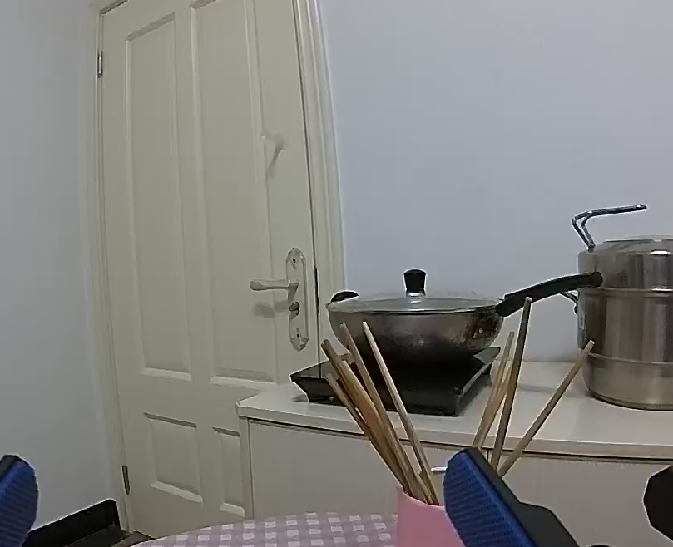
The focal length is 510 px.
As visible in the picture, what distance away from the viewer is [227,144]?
54.43 inches

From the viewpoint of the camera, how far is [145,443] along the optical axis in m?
1.600

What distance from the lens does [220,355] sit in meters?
1.432

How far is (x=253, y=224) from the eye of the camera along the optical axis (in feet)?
4.440

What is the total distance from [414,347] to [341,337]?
14.7cm

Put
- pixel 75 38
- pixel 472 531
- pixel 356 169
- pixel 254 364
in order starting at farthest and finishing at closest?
pixel 75 38, pixel 254 364, pixel 356 169, pixel 472 531

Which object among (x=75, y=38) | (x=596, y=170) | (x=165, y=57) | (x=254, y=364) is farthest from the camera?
(x=75, y=38)

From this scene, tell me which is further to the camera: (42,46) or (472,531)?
(42,46)

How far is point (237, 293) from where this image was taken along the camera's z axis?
1.392m

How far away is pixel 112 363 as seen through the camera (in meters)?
1.654

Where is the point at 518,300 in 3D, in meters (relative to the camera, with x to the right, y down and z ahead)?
(0.270, 0.036, 0.726)

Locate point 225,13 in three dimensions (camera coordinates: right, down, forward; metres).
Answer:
(-0.299, -0.780, 1.370)

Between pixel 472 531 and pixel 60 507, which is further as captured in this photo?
pixel 60 507

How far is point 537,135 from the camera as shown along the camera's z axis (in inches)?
39.98

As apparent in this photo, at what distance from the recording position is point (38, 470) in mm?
1433

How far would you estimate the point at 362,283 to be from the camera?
1.221 meters

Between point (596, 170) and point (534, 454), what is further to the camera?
point (596, 170)

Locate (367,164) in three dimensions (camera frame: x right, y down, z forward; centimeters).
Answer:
(7.7, -25.8, 120.1)

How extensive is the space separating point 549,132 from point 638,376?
22.27 inches

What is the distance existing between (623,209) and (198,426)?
1.291 m

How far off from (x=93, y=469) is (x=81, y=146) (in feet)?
3.919

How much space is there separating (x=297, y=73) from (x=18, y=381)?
1274 mm

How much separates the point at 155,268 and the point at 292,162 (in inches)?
22.94
